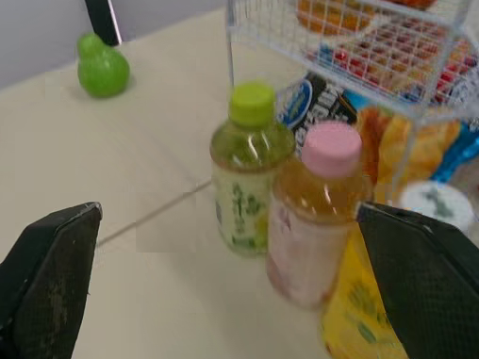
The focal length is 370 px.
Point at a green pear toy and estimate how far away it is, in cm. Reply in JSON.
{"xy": [103, 66], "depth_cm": 50.8}
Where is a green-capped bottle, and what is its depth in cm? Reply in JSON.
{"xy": [251, 143], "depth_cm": 25.1}
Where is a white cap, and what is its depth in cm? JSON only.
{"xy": [434, 200], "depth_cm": 16.7}
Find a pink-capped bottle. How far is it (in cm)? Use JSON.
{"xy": [319, 188], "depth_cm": 21.2}
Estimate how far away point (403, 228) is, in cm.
8.0
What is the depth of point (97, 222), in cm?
9.9
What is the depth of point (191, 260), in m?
0.325
